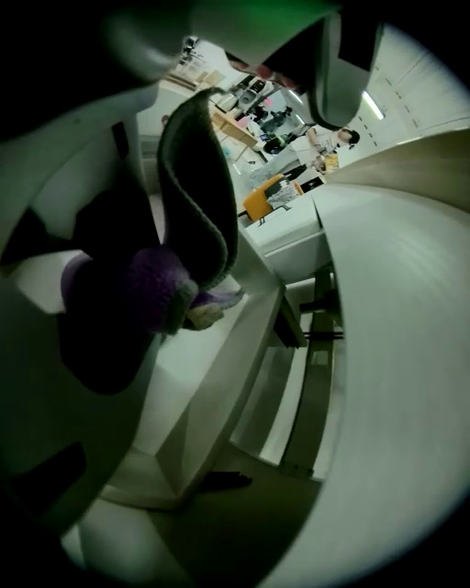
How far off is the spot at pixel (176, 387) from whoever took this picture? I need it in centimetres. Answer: 11.7
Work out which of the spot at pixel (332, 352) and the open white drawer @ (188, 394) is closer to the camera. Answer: open white drawer @ (188, 394)
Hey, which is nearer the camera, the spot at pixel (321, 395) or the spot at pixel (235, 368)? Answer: spot at pixel (235, 368)
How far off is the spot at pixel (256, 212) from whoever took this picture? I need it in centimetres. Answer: 95.6
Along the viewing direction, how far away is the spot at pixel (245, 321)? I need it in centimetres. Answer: 16.9
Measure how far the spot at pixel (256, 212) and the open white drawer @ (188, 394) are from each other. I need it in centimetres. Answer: 113.3
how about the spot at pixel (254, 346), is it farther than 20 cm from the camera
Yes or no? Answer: No
